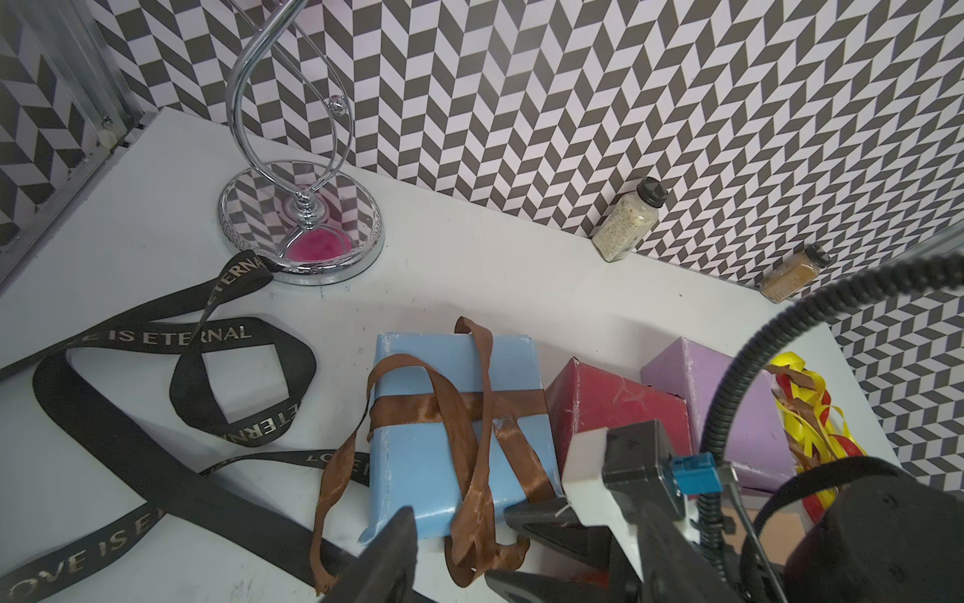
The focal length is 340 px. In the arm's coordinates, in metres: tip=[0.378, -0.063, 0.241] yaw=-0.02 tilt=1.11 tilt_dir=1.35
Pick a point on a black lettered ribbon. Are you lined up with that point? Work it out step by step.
Black lettered ribbon: pixel (157, 469)
Spot straight below the gripper: (395, 541)
Error right in the image ≈ -0.171 m
Error up in the image ≈ 0.039 m
Image right, in the arm's axes = (cos(yaw), sin(yaw)) = (cos(-0.02), sin(-0.02)) = (1.000, -0.020)
Image up, in the arm's axes = (-sin(yaw), cos(yaw)) = (0.020, 1.000)
Move = error right × image right + error up × image up = -0.171 × (1.000, -0.020) + 0.039 × (0.020, 1.000) = (-0.170, 0.042) m
New position = tip + move = (0.378, -0.063) + (-0.170, 0.042) = (0.208, -0.021) m
Length of the move = √((-0.170)² + 0.042²) = 0.175 m
Lined up (within 0.02 m)? 0.175 ≥ 0.02, so no
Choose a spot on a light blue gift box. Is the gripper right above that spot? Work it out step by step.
Light blue gift box: pixel (423, 469)
Spot straight below the gripper: (395, 541)
Error right in the image ≈ 0.002 m
Error up in the image ≈ 0.036 m
Image right, in the arm's axes = (cos(yaw), sin(yaw)) = (cos(-0.02), sin(-0.02)) = (1.000, -0.020)
Image up, in the arm's axes = (-sin(yaw), cos(yaw)) = (0.020, 1.000)
Move = error right × image right + error up × image up = 0.002 × (1.000, -0.020) + 0.036 × (0.020, 1.000) = (0.003, 0.036) m
New position = tip + move = (0.378, -0.063) + (0.003, 0.036) = (0.381, -0.027) m
Length of the move = √(0.003² + 0.036²) = 0.036 m
Lined up (within 0.02 m)? 0.036 ≥ 0.02, so no
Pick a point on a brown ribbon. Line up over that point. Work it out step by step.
Brown ribbon: pixel (460, 413)
Spot straight below the gripper: (395, 541)
Error right in the image ≈ 0.024 m
Error up in the image ≈ 0.072 m
Image right, in the arm's axes = (cos(yaw), sin(yaw)) = (cos(-0.02), sin(-0.02)) = (1.000, -0.020)
Image up, in the arm's axes = (-sin(yaw), cos(yaw)) = (0.020, 1.000)
Move = error right × image right + error up × image up = 0.024 × (1.000, -0.020) + 0.072 × (0.020, 1.000) = (0.025, 0.072) m
New position = tip + move = (0.378, -0.063) + (0.025, 0.072) = (0.403, 0.009) m
Length of the move = √(0.025² + 0.072²) = 0.076 m
Already lined up (within 0.02 m)? 0.076 ≥ 0.02, so no
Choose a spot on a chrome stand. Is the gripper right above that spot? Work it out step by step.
Chrome stand: pixel (303, 235)
Spot straight below the gripper: (395, 541)
Error right in the image ≈ -0.139 m
Error up in the image ≈ 0.251 m
Image right, in the arm's axes = (cos(yaw), sin(yaw)) = (cos(-0.02), sin(-0.02)) = (1.000, -0.020)
Image up, in the arm's axes = (-sin(yaw), cos(yaw)) = (0.020, 1.000)
Move = error right × image right + error up × image up = -0.139 × (1.000, -0.020) + 0.251 × (0.020, 1.000) = (-0.134, 0.254) m
New position = tip + move = (0.378, -0.063) + (-0.134, 0.254) = (0.244, 0.191) m
Length of the move = √((-0.134)² + 0.254²) = 0.287 m
Lined up (within 0.02 m)? 0.287 ≥ 0.02, so no
